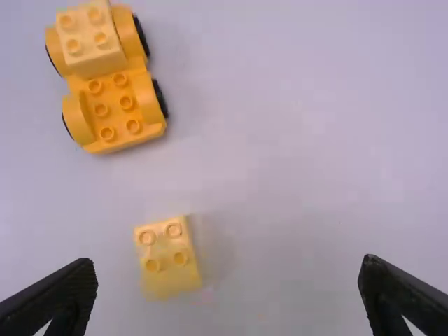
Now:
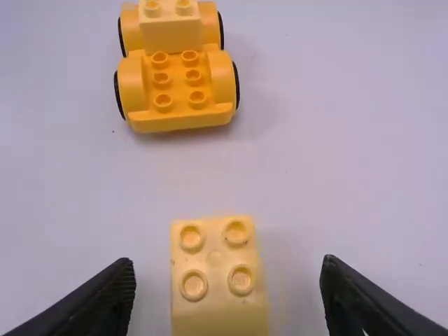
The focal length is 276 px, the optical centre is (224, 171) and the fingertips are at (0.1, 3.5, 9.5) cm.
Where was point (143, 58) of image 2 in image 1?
[81, 89]
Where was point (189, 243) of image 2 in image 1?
[145, 241]
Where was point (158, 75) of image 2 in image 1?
[97, 107]
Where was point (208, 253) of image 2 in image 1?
[158, 244]
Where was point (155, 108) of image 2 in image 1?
[102, 139]
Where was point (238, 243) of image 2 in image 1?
[176, 235]
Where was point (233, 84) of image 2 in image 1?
[158, 108]
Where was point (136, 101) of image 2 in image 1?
[85, 135]
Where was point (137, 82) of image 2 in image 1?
[81, 120]
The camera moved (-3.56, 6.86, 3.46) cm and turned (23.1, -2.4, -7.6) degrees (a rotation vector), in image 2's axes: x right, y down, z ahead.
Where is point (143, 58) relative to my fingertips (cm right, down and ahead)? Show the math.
Match in image 1: (81, 89)
Lens distortion: small
With the camera's turn undone = (81, 89) rotated by (-23.1, 2.4, 7.6) degrees = (106, 187)
Disparity in y = 187 − 58 = 129 px
Pixels from centre = 187 − 171 = 16 px
Depth = (focal length × move down − pixels from centre × move ahead) ÷ disparity = (276 × 6.86 − 16 × 3.46) ÷ 129 = (1893.36 − 55.36) ÷ 129 = 1838 ÷ 129 = 14.2 cm
Right of the camera = (x − centre x) × depth ÷ focal length = (143 − 224) × 14.2 ÷ 276 = -4.2 cm
Down from the camera = (y − centre y) × depth ÷ focal length = (58 − 171) × 14.2 ÷ 276 = -5.8 cm
From the fingertips = (right, down, depth) − fingertips = (-4.2, -5.8, 14.2) − (0.1, 3.5, 9.5) = (-4.3, -9.3, 4.7) cm
If I closed now, would that point be between the fingertips? no
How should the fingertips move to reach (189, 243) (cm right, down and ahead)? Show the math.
Match in image 1: (145, 241)
Lens distortion: small
With the camera's turn undone = (145, 241) rotated by (-23.1, 2.4, 7.6) degrees = (124, 365)
Disparity in y = 365 − 243 = 122 px
Pixels from centre = 365 − 171 = 194 px
Depth = (focal length × move down − pixels from centre × move ahead) ÷ disparity = (276 × 6.86 − 194 × 3.46) ÷ 122 = (1893.36 − 671.24) ÷ 122 = 1222.12 ÷ 122 = 10.0 cm
Right of the camera = (x − centre x) × depth ÷ focal length = (189 − 224) × 10.0 ÷ 276 = -1.3 cm
Down from the camera = (y − centre y) × depth ÷ focal length = (243 − 171) × 10.0 ÷ 276 = 2.6 cm
From the fingertips = (right, down, depth) − fingertips = (-1.3, 2.6, 10.0) − (0.1, 3.5, 9.5) = (-1.4, -0.9, 0.5) cm
If I closed now, would that point be between the fingertips? maybe
